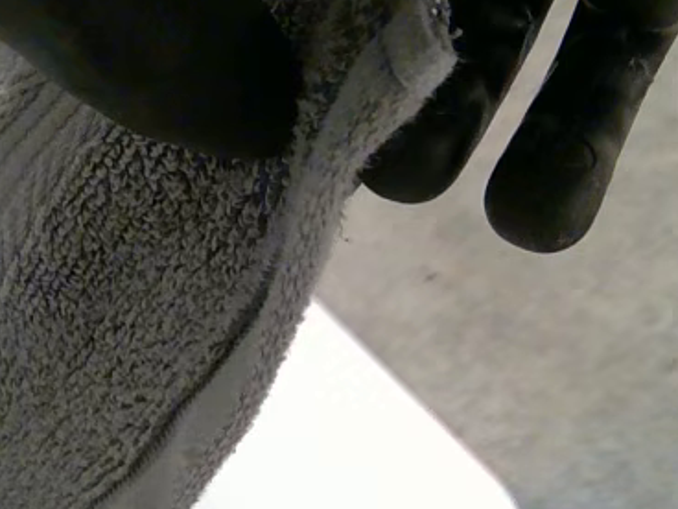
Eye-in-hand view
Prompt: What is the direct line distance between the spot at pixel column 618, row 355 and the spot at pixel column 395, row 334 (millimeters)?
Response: about 212 mm

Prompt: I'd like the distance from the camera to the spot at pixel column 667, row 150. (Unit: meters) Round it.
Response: about 0.62 m

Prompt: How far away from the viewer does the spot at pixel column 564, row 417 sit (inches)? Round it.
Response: about 28 in

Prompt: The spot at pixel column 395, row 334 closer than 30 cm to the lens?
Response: no

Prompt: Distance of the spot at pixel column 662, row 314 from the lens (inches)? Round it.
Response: about 26 in

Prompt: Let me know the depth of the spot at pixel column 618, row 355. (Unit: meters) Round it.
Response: about 0.68 m

